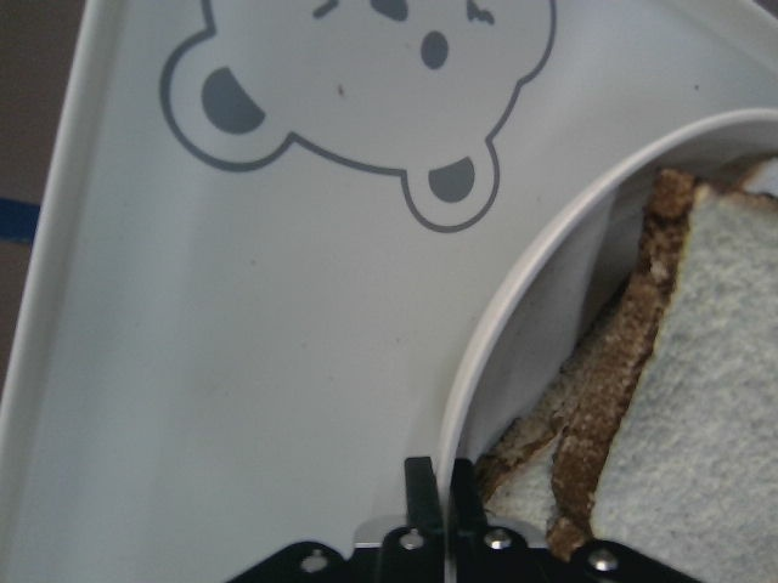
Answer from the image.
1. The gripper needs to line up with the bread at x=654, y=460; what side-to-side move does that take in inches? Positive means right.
2.5
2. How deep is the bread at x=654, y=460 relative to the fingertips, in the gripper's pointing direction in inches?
0.2
